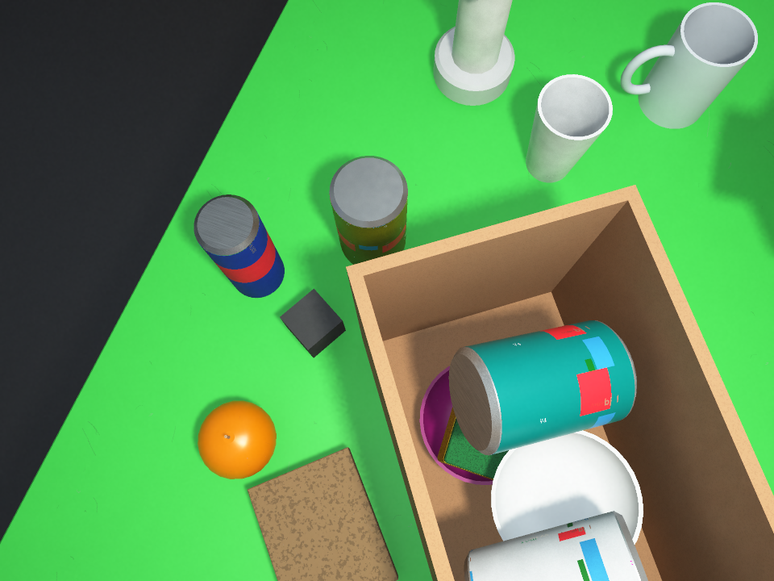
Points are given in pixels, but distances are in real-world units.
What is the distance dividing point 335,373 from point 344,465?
9.0cm

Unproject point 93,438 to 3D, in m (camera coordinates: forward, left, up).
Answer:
(0.601, 0.275, -0.138)

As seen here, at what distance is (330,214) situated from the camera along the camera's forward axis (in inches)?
26.06

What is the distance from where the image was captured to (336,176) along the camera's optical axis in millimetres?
540

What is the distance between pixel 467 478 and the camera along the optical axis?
1.827 ft

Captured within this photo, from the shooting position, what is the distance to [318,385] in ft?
2.010

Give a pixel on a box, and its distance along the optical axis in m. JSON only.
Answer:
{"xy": [322, 524], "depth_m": 0.552}

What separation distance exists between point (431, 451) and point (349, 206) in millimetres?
224

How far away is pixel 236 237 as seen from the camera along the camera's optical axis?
20.17 inches

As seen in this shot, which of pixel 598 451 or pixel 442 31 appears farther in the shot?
pixel 442 31

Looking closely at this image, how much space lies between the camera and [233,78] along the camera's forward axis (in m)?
1.539

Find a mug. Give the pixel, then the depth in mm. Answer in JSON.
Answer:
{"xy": [686, 73], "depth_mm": 606}

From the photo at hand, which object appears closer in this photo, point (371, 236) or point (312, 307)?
point (371, 236)

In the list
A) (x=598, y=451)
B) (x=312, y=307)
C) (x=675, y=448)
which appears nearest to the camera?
(x=675, y=448)

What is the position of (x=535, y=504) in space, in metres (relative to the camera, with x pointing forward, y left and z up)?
(0.505, -0.117, -0.168)

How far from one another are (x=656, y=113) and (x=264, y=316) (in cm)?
45.7

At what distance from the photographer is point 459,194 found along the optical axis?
66.7cm

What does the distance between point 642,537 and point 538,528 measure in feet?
0.437

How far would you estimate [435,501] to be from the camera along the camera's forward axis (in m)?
0.579
